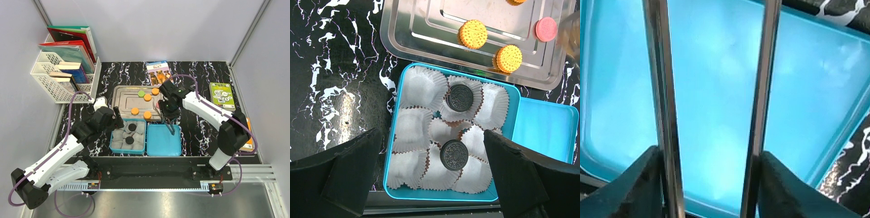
Which one is more in the foreground, the glossy teal lid near <818, 95> or the spot at pixel <634, 166>? Return JSON. Answer: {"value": "spot at pixel <634, 166>"}
Tell me which of the spot at pixel <600, 22> and the spot at pixel <729, 211> sits nearer to the lens. Return JSON. Answer: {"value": "spot at pixel <600, 22>"}
Please report the distance between the lens and the spot at pixel <866, 102>. Give it in cm. Return JSON. Answer: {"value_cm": 24.0}
Measured from the camera, is the spot at pixel <857, 167> farther than the spot at pixel <861, 26>? Return JSON. Answer: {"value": true}
